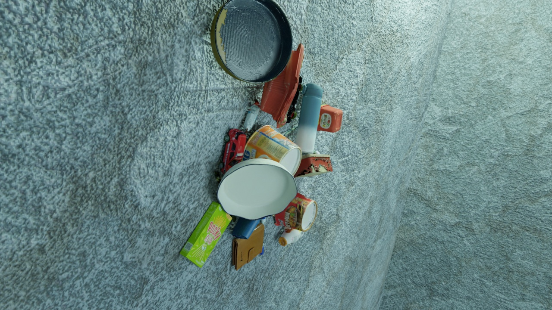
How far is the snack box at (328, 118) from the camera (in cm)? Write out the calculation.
Opposite edges: (329, 105), (325, 131)
Real size ≈ 9.3 cm
Size in the image = √((329 − 325)² + (131 − 105)²) = 26 px
Focal length ≈ 400 px
Depth = focal length × real size ÷ size in the image = 400 × 9.3 ÷ 26 = 143.1 cm
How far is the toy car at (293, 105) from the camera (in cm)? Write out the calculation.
Opposite edges: (301, 75), (283, 123)
Real size ≈ 15.0 cm
Size in the image = √((301 − 283)² + (123 − 75)²) = 51 px
Depth = focal length × real size ÷ size in the image = 400 × 15.0 ÷ 51 = 117.6 cm
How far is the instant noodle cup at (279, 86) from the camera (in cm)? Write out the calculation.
Opposite edges: (300, 43), (273, 119)
Real size ≈ 20.7 cm
Size in the image = √((300 − 273)² + (119 − 43)²) = 81 px
Depth = focal length × real size ÷ size in the image = 400 × 20.7 ÷ 81 = 102.2 cm
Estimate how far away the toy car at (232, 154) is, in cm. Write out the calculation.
Opposite edges: (230, 129), (224, 173)
Real size ≈ 11.6 cm
Size in the image = √((230 − 224)² + (173 − 129)²) = 44 px
Depth = focal length × real size ÷ size in the image = 400 × 11.6 ÷ 44 = 105.5 cm
